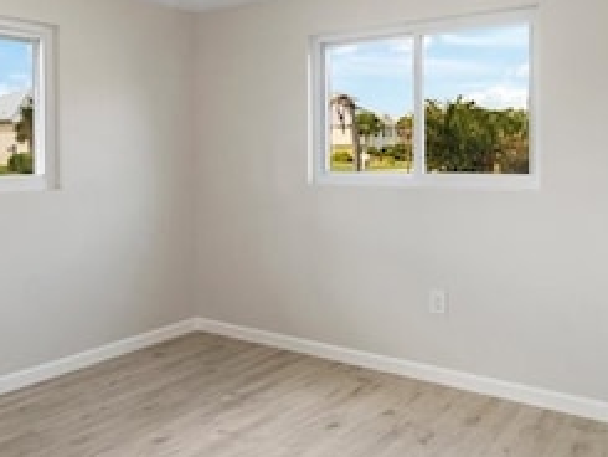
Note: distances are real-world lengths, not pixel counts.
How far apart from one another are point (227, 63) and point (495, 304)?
2252 mm

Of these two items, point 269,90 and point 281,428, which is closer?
point 281,428

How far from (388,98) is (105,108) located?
5.62 feet

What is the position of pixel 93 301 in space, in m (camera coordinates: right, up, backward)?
(-1.29, -0.44, -3.98)

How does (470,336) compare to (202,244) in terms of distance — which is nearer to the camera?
(470,336)

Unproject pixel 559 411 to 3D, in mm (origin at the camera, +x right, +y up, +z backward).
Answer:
(1192, -861, -3606)

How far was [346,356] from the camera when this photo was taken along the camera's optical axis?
426 cm

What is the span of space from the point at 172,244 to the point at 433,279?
5.71 ft

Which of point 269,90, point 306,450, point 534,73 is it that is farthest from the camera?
point 269,90

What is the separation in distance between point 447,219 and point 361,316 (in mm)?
799

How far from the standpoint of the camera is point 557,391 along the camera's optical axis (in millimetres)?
3628

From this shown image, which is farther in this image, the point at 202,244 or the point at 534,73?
the point at 202,244

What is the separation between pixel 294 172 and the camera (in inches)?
171

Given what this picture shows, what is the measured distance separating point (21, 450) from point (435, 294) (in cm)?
228

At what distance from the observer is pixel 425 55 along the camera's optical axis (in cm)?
391

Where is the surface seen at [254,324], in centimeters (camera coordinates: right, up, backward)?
(-37, -63, -461)

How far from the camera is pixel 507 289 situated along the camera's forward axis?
12.2 ft

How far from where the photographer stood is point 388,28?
394 centimetres

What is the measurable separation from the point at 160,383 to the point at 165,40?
87.1 inches

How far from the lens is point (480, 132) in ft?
12.5

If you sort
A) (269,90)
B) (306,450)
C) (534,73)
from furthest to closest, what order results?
(269,90), (534,73), (306,450)

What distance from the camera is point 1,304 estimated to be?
342 cm

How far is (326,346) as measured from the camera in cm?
434
